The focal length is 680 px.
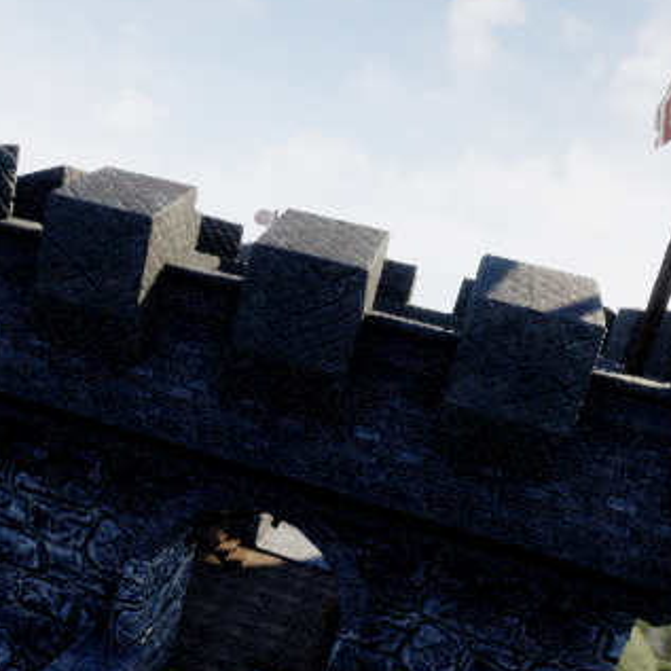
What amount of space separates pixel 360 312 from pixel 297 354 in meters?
0.85

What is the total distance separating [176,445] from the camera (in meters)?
8.46

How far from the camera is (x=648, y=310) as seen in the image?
873 centimetres

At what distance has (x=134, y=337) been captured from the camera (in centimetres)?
809

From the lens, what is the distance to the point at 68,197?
316 inches

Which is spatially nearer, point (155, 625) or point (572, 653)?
point (572, 653)

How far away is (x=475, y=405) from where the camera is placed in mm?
7411

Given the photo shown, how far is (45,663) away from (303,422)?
19.0 feet

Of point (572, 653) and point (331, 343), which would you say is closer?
point (331, 343)

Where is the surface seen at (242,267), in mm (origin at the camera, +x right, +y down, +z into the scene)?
(-2551, -1704, 18493)

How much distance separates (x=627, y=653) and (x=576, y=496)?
45.1 meters

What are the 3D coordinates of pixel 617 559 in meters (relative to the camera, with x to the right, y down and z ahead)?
(3.23, 2.62, 7.77)

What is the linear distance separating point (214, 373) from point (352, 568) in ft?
10.3

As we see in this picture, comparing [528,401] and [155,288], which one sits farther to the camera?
[155,288]

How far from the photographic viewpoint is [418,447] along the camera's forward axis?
8.05 m

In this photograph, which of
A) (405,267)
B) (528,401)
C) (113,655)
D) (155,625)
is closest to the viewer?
(528,401)

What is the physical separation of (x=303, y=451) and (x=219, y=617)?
278 inches

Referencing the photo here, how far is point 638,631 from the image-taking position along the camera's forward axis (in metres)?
49.8

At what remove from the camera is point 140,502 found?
30.0 ft

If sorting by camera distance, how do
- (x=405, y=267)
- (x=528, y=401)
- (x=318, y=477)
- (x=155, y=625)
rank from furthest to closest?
(x=405, y=267) → (x=155, y=625) → (x=318, y=477) → (x=528, y=401)

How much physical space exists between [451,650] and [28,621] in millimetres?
6284

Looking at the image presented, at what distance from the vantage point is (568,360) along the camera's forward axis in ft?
23.8

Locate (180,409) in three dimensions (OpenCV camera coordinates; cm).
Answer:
(-198, 98, 847)
